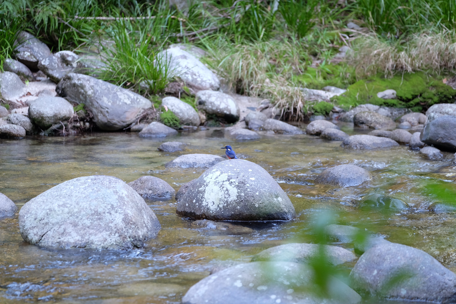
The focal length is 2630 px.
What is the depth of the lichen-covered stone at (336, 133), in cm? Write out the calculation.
Opposite edges: (321, 133), (349, 135)
True size ≈ 24.7 cm
Apparent size = sqrt((349 - 321)^2 + (135 - 133)^2) = 28 px
Depth = focal length * true size / apparent size = 2630 * 24.7 / 28 = 2320.0 cm
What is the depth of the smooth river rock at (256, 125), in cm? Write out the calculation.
Opposite edges: (248, 122), (263, 122)
True size ≈ 14.6 cm
Apparent size = 263 - 248 = 15 px
Depth = focal length * true size / apparent size = 2630 * 14.6 / 15 = 2559.9 cm
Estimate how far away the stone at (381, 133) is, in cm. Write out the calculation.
Opposite edges: (368, 132), (391, 135)
True size ≈ 20.9 cm
Apparent size = sqrt((391 - 368)^2 + (135 - 132)^2) = 23 px
Depth = focal length * true size / apparent size = 2630 * 20.9 / 23 = 2389.9 cm
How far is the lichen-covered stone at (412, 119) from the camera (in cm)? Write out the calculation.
Opposite edges: (398, 119), (425, 119)
True size ≈ 26.7 cm
Apparent size = 425 - 398 = 27 px
Depth = focal length * true size / apparent size = 2630 * 26.7 / 27 = 2600.8 cm
